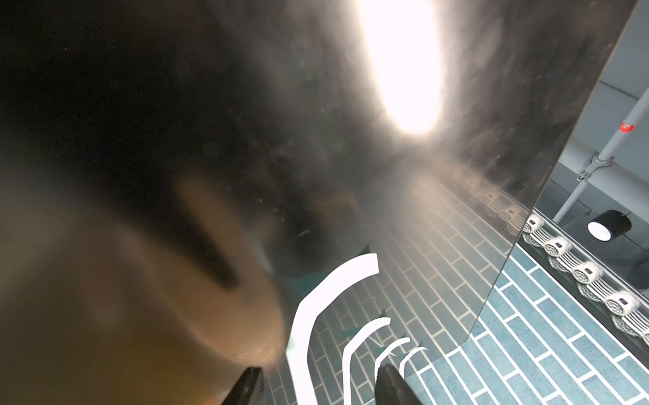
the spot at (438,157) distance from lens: 8.5 cm
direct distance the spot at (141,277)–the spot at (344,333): 11.8 cm
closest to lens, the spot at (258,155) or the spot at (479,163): the spot at (258,155)
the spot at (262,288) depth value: 8.8 cm
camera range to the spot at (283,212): 7.1 cm
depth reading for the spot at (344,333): 15.2 cm
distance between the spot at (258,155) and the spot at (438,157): 5.7 cm
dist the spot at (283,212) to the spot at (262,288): 3.2 cm
